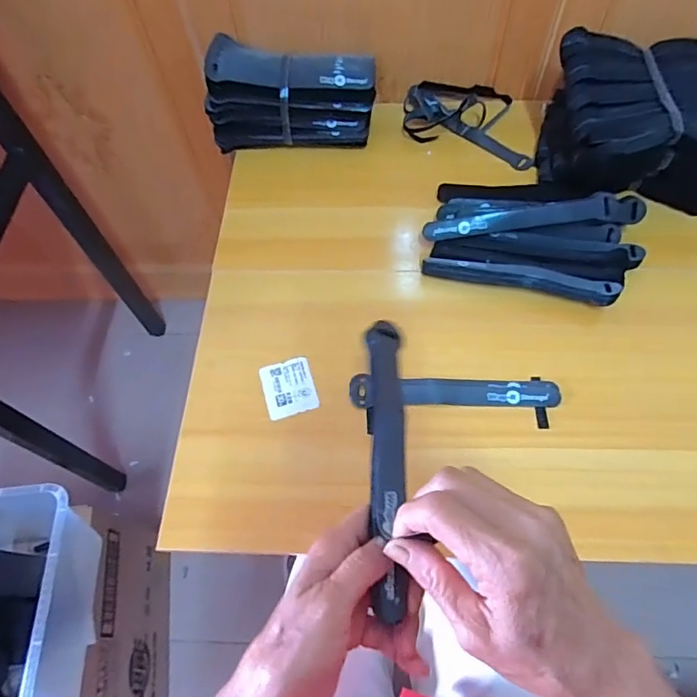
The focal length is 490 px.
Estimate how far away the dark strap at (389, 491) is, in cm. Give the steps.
Edges: (383, 320), (391, 625)
Actual span ≈ 19.6 cm
Span in pixels = √((391 − 383)² + (625 − 320)²) = 305 px
Distance = focal length × actual span ÷ span in pixels = 490 × 19.6 ÷ 305 = 31.5 cm
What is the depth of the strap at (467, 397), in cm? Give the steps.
Edges: (350, 400), (559, 404)
Actual span ≈ 20.3 cm
Span in pixels = √((559 − 350)² + (404 − 400)²) = 209 px
Distance = focal length × actual span ÷ span in pixels = 490 × 20.3 ÷ 209 = 47.6 cm
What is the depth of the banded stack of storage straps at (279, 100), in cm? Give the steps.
Edges: (204, 98), (375, 97)
Actual span ≈ 21.8 cm
Span in pixels = √((375 − 204)² + (98 − 97)²) = 171 px
Distance = focal length × actual span ÷ span in pixels = 490 × 21.8 ÷ 171 = 62.5 cm
